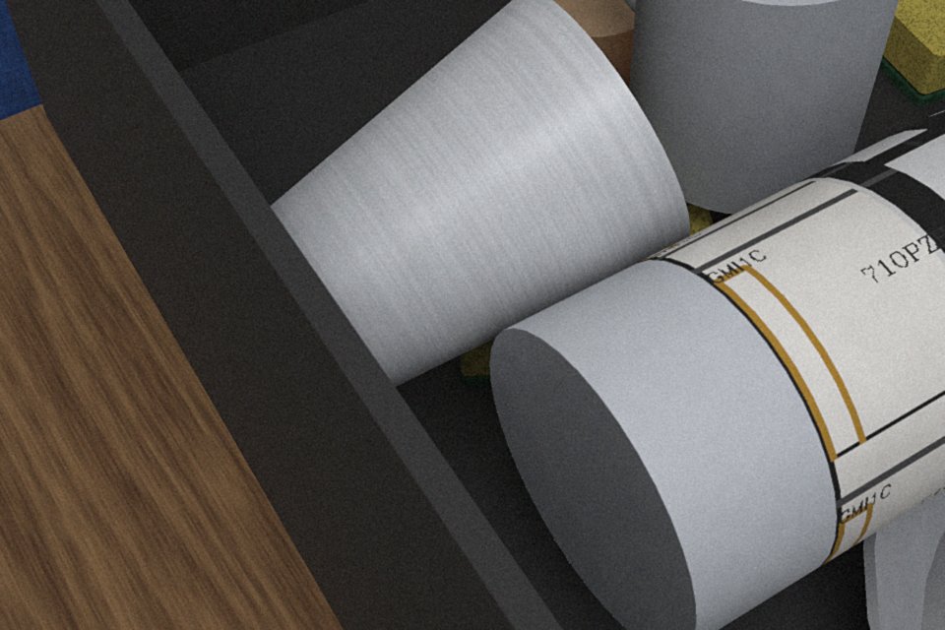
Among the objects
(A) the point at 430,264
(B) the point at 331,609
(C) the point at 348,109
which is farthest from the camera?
(C) the point at 348,109

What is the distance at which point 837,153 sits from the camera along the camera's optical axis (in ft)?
1.274

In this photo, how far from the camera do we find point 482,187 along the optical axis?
0.300m

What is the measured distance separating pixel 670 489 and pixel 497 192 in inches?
3.30

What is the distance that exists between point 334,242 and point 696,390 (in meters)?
0.095

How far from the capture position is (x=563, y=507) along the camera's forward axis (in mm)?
325

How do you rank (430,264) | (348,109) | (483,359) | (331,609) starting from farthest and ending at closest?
1. (348,109)
2. (483,359)
3. (331,609)
4. (430,264)

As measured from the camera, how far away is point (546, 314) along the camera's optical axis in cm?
29.9

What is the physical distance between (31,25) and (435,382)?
0.601 ft

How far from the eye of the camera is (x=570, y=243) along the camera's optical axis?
30.8 centimetres

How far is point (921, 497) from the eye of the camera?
0.303 metres

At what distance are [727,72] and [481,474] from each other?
14.9 centimetres

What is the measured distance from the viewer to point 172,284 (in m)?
0.387

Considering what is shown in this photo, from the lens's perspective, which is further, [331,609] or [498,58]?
[331,609]

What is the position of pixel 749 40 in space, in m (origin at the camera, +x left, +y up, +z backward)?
(-0.076, 0.075, -0.340)

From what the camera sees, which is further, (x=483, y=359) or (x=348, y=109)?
(x=348, y=109)

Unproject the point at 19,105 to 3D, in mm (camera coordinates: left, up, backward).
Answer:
(227, 105, -625)

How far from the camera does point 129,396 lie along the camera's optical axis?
428mm

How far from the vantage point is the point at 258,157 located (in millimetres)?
494

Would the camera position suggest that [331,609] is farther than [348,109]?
No

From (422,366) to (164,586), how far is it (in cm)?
12.5

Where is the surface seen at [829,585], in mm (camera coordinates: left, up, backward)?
(-110, -83, -383)

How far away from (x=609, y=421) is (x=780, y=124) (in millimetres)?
137
